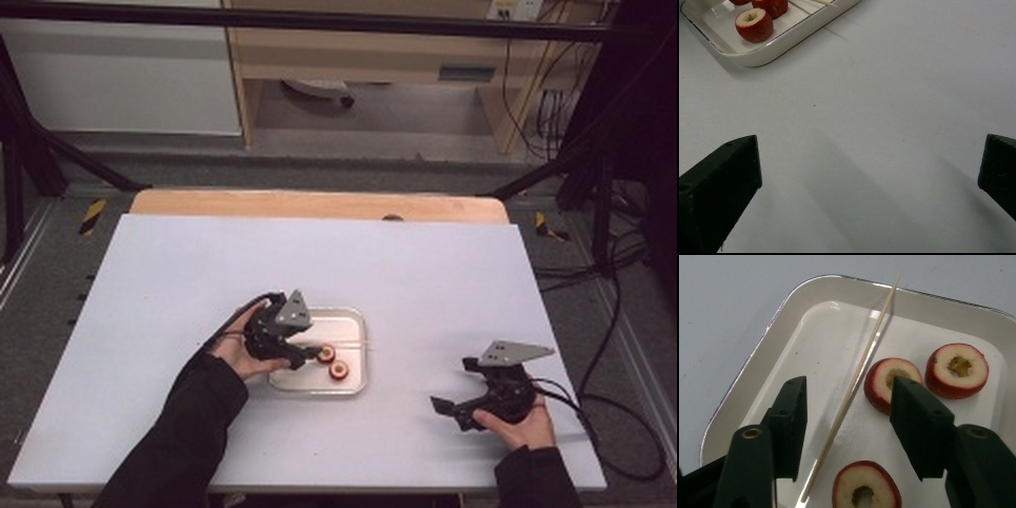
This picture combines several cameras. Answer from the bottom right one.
Operator: What's the range from the camera to the thin wooden stick at <855, 381>? In meters, please.
Robot: Approx. 0.142m
Operator: What's the camera depth reading for the small white tray at <761, 355>? In meters, please.
Robot: Approx. 0.139m
Operator: Tell me the distance from the camera to point <932, 439>. In meters, please.
Robot: Approx. 0.068m
Operator: Roughly how far is the thin wooden stick at <855, 381> from point <932, 439> in the actual scene? In meters, please.
Robot: Approx. 0.078m
